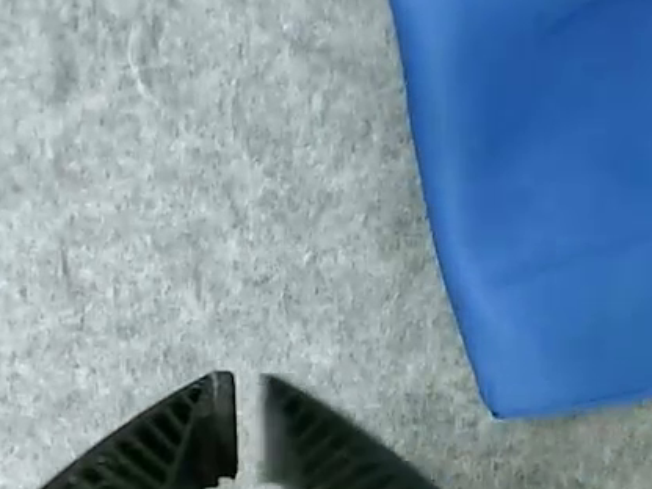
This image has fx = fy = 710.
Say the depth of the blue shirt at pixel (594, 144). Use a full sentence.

The blue shirt at pixel (594, 144) appears at a camera distance of 8.3 inches.

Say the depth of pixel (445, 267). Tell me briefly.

Pixel (445, 267) appears at a camera distance of 8.4 inches.

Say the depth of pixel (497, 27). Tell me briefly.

Pixel (497, 27) appears at a camera distance of 8.0 inches.

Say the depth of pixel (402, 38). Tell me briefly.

Pixel (402, 38) appears at a camera distance of 8.1 inches.

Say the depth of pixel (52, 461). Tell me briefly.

Pixel (52, 461) appears at a camera distance of 8.6 inches.

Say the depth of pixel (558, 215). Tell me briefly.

Pixel (558, 215) appears at a camera distance of 8.3 inches.

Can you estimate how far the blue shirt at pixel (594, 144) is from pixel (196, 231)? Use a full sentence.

The direct distance between pixel (196, 231) and the blue shirt at pixel (594, 144) works out to 4.6 inches.

